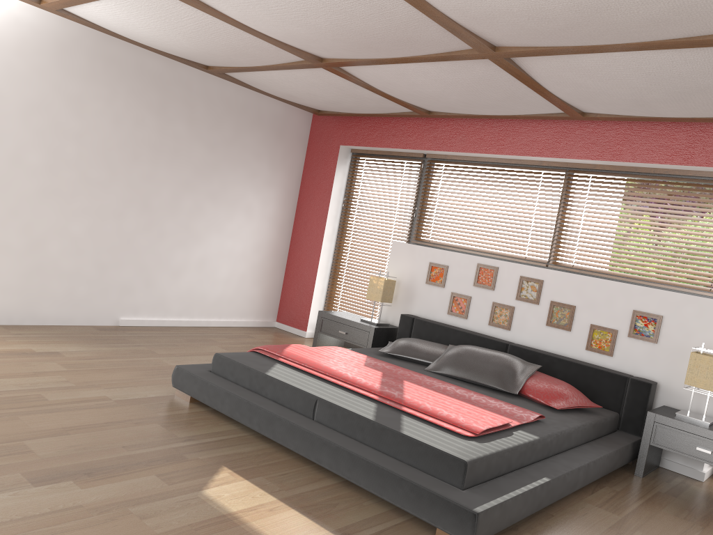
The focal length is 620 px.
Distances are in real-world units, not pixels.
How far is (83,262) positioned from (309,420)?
2983 millimetres

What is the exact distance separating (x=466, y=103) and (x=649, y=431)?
262 centimetres

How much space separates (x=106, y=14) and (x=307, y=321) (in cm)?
360

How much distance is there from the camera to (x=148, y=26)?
13.8 ft

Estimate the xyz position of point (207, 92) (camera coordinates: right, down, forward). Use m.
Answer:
(-1.41, -1.65, 5.84)

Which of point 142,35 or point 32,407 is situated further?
point 142,35

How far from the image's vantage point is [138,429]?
3192mm

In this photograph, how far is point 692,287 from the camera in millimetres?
4476

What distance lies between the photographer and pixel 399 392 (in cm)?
348

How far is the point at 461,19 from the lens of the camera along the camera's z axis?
3135 millimetres

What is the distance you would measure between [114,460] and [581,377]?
126 inches

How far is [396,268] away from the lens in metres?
5.86

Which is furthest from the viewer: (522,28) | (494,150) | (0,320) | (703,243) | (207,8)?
(494,150)

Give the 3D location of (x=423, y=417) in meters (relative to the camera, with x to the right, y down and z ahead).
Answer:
(0.35, 0.77, 3.18)

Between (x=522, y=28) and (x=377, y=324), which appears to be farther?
(x=377, y=324)

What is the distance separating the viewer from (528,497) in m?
2.81

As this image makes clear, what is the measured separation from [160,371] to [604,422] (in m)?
3.03

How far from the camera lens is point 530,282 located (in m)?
4.99

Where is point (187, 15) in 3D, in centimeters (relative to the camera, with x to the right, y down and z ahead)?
(-107, -159, 390)

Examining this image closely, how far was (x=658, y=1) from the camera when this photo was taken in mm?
2496

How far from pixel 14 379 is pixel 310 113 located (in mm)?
4295

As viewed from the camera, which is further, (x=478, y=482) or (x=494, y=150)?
(x=494, y=150)

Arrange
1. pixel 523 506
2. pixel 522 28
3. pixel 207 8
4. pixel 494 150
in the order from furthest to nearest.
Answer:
pixel 494 150
pixel 207 8
pixel 522 28
pixel 523 506
